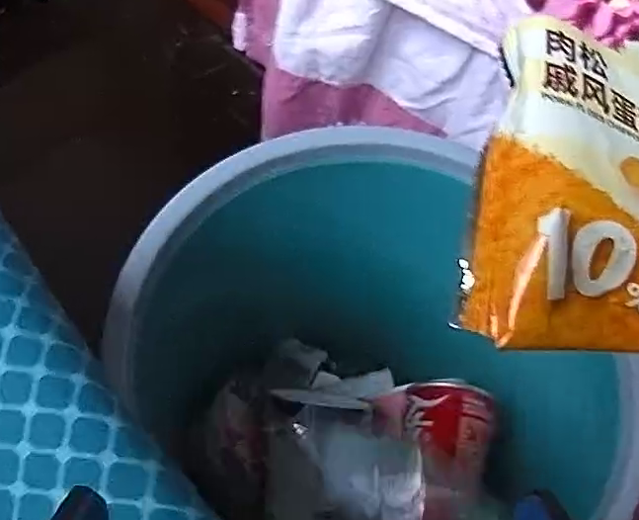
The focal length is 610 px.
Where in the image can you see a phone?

Not visible

Locate the teal bin and estimate the distance from the camera (cm).

(167, 252), 24.7 centimeters

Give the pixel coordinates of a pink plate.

Can't see any pink plate

